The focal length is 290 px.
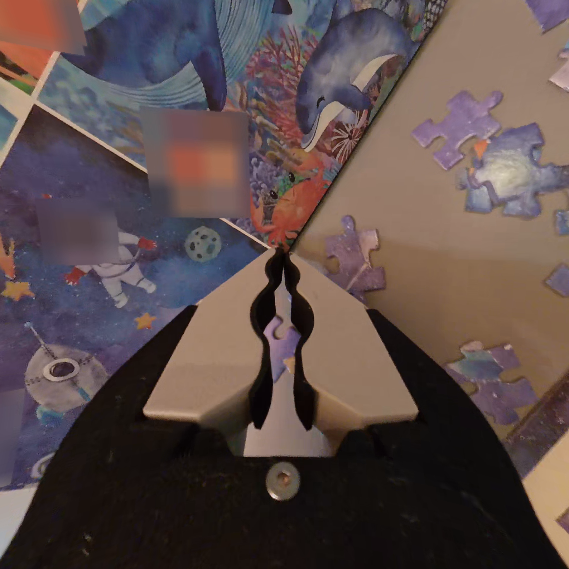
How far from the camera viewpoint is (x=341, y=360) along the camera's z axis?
7.8 centimetres

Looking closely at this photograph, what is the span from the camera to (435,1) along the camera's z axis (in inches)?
5.43

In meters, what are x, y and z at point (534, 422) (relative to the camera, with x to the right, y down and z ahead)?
(0.111, 0.061, 0.126)

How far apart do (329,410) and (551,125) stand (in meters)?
0.16

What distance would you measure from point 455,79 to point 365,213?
78 millimetres

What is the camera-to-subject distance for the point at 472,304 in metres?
0.13

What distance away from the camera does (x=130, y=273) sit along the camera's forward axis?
0.12 metres

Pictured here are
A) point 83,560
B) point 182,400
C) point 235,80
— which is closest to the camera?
point 83,560

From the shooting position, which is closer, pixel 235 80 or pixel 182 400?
pixel 182 400

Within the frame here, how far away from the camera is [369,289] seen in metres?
0.15

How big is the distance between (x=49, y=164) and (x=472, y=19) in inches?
7.80

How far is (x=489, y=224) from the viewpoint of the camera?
134 millimetres

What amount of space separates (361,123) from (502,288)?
0.11m

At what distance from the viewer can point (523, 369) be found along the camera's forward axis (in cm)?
12.8

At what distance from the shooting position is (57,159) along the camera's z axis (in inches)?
3.75

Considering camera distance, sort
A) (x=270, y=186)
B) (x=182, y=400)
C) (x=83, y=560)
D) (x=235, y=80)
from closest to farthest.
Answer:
(x=83, y=560)
(x=182, y=400)
(x=235, y=80)
(x=270, y=186)

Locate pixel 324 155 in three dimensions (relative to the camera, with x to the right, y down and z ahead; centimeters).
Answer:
(2.1, -6.6, 14.7)

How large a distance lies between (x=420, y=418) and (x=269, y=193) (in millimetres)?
115

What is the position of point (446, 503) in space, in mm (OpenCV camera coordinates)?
(27, 36, 47)

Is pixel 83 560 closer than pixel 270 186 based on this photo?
Yes

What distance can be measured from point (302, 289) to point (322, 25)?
109 mm

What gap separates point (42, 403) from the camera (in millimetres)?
129

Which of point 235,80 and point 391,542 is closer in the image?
point 391,542
